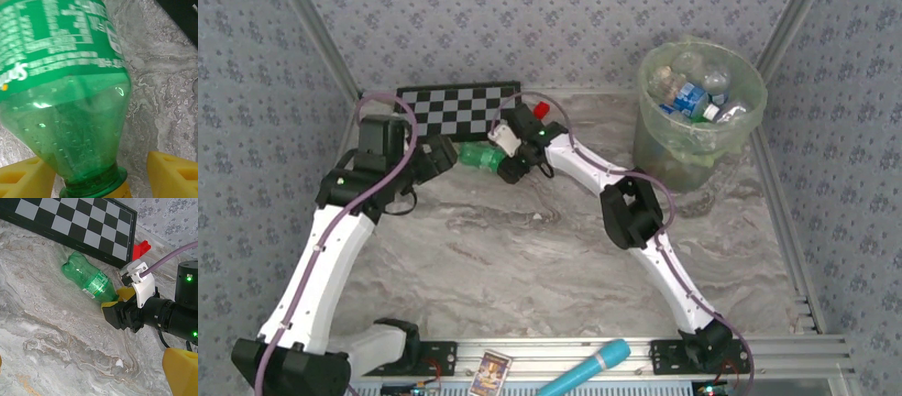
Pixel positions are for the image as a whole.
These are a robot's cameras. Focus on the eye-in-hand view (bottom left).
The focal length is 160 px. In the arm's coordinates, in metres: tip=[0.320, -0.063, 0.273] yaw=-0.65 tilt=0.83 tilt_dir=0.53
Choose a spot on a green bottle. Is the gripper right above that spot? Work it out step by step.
Green bottle: pixel (89, 278)
Where the gripper would land: (31, 350)
Error right in the picture: about 0.103 m
Error up in the picture: about 0.149 m
Picture right, in the arm's axes = (cos(yaw), sin(yaw)) = (cos(-0.65), sin(-0.65)) = (0.796, -0.605)
Picture up, in the arm's axes = (-sin(yaw), cos(yaw)) = (0.605, 0.796)
Move = error right * picture right + error up * picture up = 0.103 * (0.796, -0.605) + 0.149 * (0.605, 0.796) = (0.172, 0.056) m
New position = tip + move = (0.320, -0.063) + (0.172, 0.056) = (0.492, -0.007) m
Length of the move = sqrt(0.172^2 + 0.056^2) = 0.181 m
Lined up (within 0.02 m)? 0.181 >= 0.02, so no
